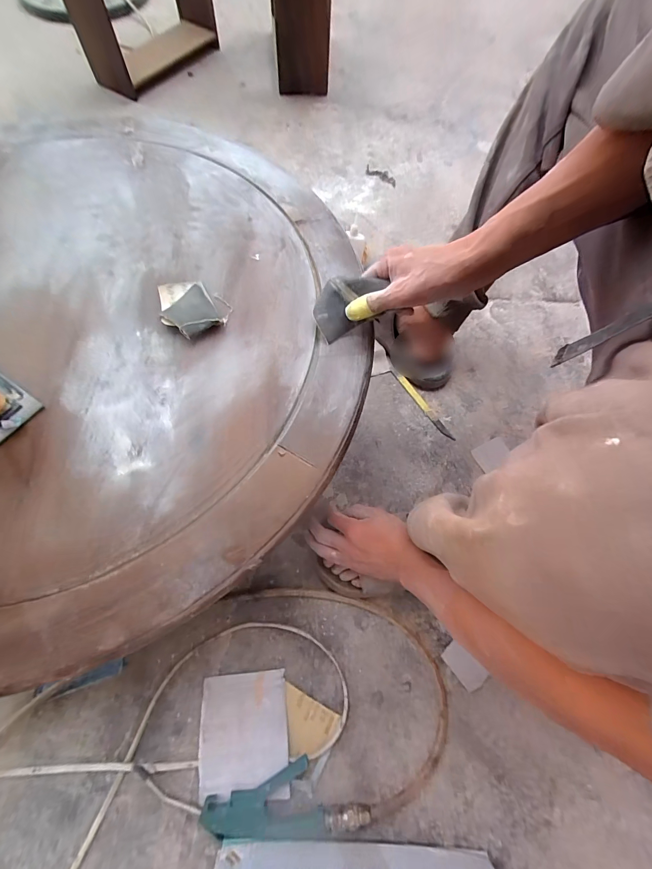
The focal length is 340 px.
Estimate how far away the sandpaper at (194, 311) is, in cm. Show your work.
Endpoints: (160, 311), (231, 311)
Real span ≈ 8.4 cm
Span in pixels = 231 − 160 = 71 px
Depth = focal length × real span / span in pixels = 340 × 8.4 / 71 = 40.2 cm
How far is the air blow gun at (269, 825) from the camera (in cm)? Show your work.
Endpoints: (200, 823), (371, 816)
Real span ≈ 21.1 cm
Span in pixels = √((371 − 200)² + (823 − 816)²) = 171 px
Depth = focal length × real span / span in pixels = 340 × 21.1 / 171 = 42.0 cm
